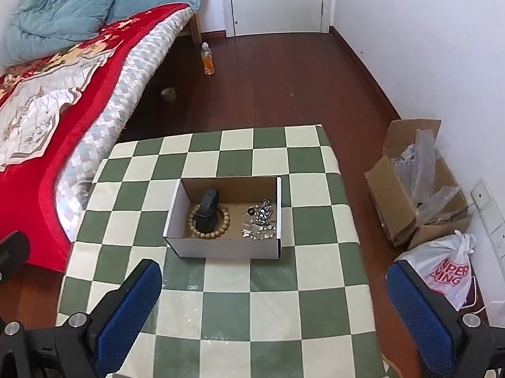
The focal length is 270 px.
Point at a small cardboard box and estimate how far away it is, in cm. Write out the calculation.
Pixel: (239, 193)
Edge pixels: (221, 257), (223, 177)
Apparent span = √((223 - 221)² + (257 - 177)²) = 80 px
Physical span ≈ 14.1 cm
Distance = focal length · physical span / apparent span = 270 · 14.1 / 80 = 47.6 cm
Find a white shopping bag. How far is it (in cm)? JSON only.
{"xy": [440, 261], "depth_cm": 68.9}
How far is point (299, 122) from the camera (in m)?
1.398
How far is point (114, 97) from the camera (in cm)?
80.2
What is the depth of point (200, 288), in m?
0.417
